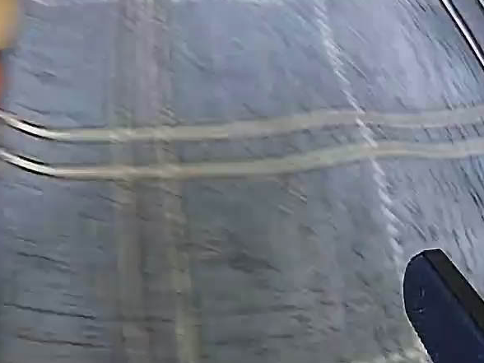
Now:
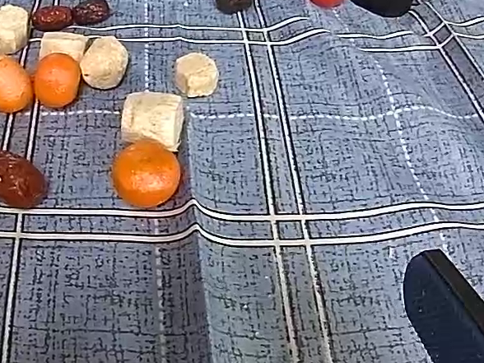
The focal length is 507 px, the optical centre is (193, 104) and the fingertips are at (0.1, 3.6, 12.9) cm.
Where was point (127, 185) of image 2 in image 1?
out of view
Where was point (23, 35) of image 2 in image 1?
out of view
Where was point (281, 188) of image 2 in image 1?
[139, 92]
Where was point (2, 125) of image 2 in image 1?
out of view
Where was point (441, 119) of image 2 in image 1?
out of view
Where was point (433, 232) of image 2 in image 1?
[365, 162]
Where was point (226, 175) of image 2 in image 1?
[65, 77]
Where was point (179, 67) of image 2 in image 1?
out of view
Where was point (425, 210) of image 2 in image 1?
[354, 127]
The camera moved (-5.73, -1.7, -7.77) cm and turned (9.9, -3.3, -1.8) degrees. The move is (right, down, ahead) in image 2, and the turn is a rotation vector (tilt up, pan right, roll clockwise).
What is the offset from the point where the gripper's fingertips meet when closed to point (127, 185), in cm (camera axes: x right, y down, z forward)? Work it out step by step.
In image 1: out of view, so can't triangulate
Depth ~ 24.7 cm
Right of the camera = (x - centre x) * depth / focal length = (127 - 193) * 24.7 / 507 = -3.2 cm
Down from the camera = (y - centre y) * depth / focal length = (185 - 104) * 24.7 / 507 = 3.9 cm
From the fingertips = (right, down, depth) - fingertips = (-3.2, 3.9, 24.7) - (0.1, 3.6, 12.9) = (-3.3, 0.3, 11.8) cm
Is that point where the fingertips would close? no
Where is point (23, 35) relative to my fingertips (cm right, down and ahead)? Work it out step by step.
In image 1: out of view, so can't triangulate
Depth ~ 33.9 cm
Right of the camera ~ -11.9 cm
Down from the camera ~ -4.8 cm
From the fingertips = (right, down, depth) - fingertips = (-11.9, -4.8, 33.9) - (0.1, 3.6, 12.9) = (-12.0, -8.4, 21.0) cm
Is that point where the fingertips would close? no
